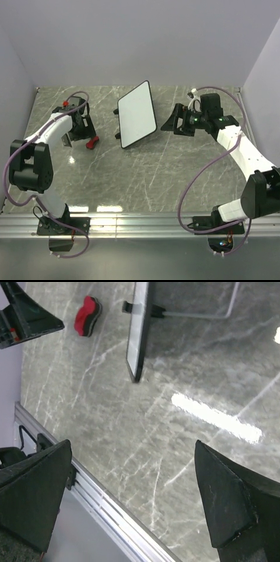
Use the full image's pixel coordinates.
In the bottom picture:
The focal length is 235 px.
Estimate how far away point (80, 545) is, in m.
0.615
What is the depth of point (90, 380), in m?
0.489
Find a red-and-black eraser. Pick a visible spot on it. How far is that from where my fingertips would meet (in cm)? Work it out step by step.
Where the fingertips would meet: pixel (131, 446), depth: about 14.9 cm
Red-and-black eraser: pixel (87, 315), depth: about 43.4 cm
Forward = object depth - fingertip depth = 43.4 - 14.9 = 28.5 cm
Right of the fingertips: about -9.3 cm
Down from the fingertips: about -20.9 cm
Distance = sqrt(forward^2 + right^2 + down^2) = sqrt(28.5^2 + (-9.3)^2 + (-20.9)^2) = 36.5 cm
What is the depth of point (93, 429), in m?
0.505
